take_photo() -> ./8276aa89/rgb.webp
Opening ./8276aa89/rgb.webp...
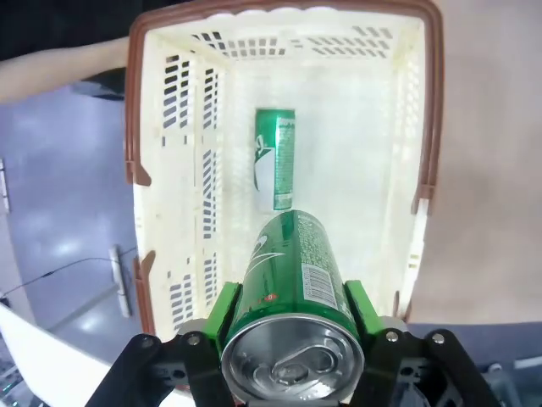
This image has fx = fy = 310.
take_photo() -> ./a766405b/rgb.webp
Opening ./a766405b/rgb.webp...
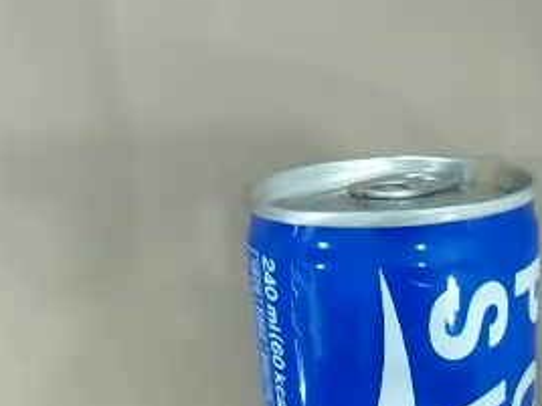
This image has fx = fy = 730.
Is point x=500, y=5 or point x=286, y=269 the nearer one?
point x=286, y=269

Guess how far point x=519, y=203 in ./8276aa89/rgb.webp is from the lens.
33.3 cm

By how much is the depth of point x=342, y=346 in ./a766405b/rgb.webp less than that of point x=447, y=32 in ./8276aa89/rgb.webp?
20.3 cm

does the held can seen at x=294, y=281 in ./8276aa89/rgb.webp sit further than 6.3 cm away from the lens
yep

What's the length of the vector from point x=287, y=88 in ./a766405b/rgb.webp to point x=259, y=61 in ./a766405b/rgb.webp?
0.8 cm

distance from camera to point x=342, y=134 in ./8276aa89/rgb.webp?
38.6 cm

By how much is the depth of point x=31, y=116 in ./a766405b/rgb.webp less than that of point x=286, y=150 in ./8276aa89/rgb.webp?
20.2 cm

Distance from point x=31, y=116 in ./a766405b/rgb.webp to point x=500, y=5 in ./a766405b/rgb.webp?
10.8 cm

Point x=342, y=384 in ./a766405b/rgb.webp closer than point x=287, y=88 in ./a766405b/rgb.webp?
yep

